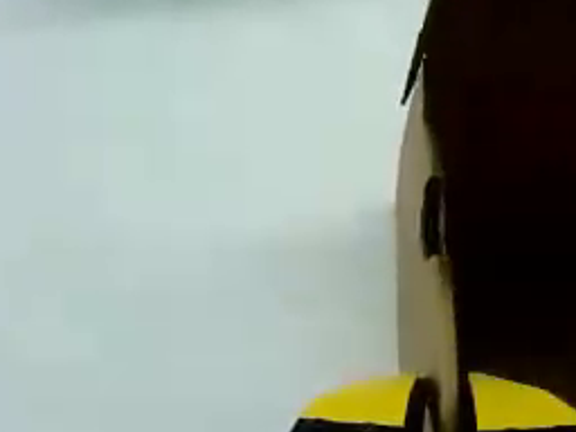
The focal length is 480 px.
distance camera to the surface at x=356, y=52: 328 mm
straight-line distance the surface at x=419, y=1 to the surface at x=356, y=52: 105 mm
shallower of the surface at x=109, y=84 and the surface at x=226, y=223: the surface at x=226, y=223
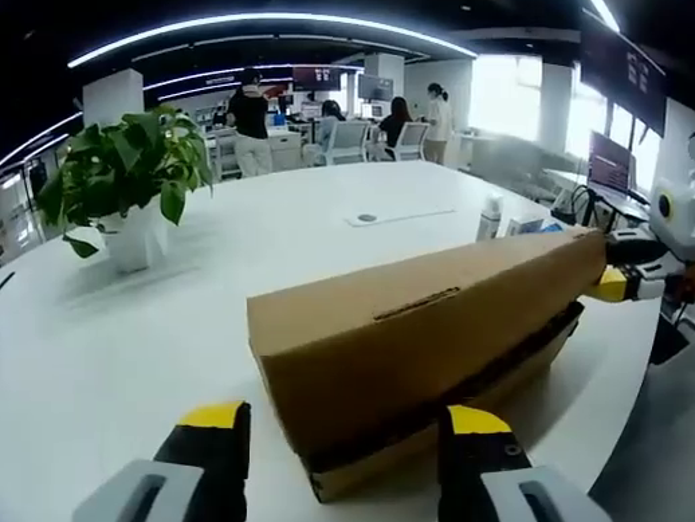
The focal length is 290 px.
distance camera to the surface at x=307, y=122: 2938 mm
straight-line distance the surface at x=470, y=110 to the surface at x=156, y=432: 5677 mm
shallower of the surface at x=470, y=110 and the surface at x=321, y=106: the surface at x=321, y=106
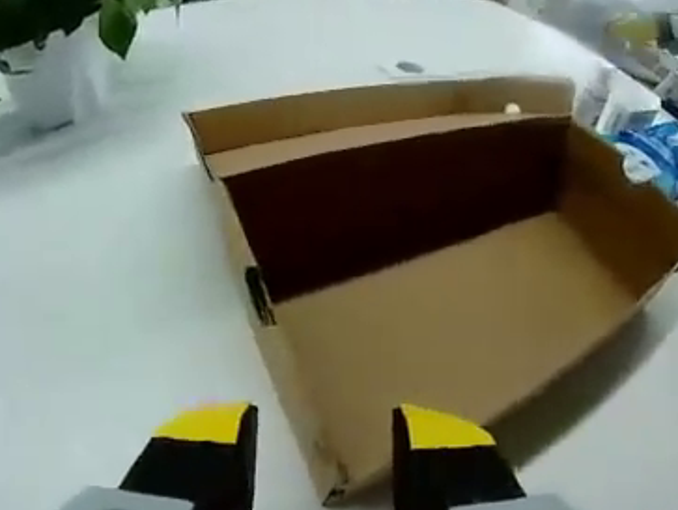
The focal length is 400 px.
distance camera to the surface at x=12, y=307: 222 mm
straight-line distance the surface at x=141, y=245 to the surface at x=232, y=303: 93 mm
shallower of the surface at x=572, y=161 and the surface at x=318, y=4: the surface at x=572, y=161
